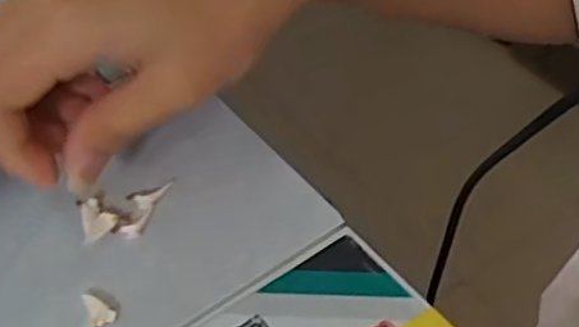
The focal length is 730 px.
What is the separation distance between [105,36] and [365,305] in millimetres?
124

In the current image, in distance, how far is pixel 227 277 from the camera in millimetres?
268

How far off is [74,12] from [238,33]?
0.165ft

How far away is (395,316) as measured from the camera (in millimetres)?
252

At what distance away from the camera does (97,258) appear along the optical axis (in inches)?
10.96

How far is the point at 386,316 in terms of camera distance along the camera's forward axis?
0.253 metres

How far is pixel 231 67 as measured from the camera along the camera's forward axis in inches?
9.74

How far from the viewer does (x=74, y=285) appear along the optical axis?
10.69 inches

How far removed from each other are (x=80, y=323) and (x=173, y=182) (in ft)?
0.219

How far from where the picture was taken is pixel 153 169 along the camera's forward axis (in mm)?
302

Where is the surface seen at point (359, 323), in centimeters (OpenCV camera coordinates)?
(2.4, 5.6, 25.1)

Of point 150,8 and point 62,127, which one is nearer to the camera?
point 150,8

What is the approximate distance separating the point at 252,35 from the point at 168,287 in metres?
0.095

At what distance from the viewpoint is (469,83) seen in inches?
16.65

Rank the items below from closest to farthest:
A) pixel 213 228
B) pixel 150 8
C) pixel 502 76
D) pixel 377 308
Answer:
pixel 150 8 < pixel 377 308 < pixel 213 228 < pixel 502 76

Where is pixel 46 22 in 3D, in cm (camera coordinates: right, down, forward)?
(-7.0, -4.1, 22.1)

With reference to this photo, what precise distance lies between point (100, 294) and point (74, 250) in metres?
0.025

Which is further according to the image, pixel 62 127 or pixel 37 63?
pixel 62 127

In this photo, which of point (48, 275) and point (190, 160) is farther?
point (190, 160)

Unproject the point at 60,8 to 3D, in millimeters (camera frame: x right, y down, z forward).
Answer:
(-66, -45, 220)

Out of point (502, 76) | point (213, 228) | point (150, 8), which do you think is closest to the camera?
point (150, 8)

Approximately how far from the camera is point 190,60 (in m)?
0.238

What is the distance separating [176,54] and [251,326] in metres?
0.095
